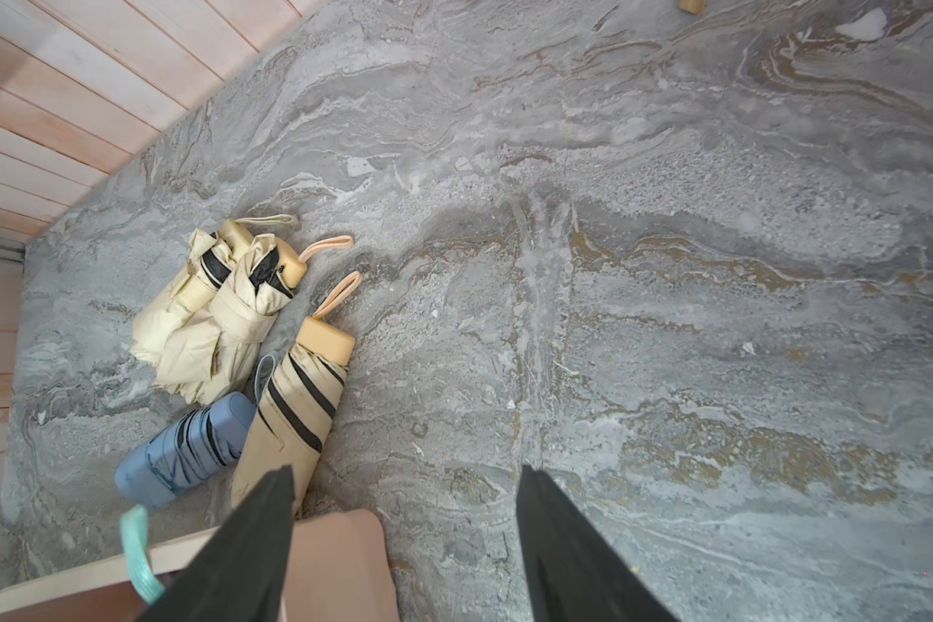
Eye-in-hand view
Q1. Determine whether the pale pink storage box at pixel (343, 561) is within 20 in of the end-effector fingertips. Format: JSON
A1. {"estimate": true}

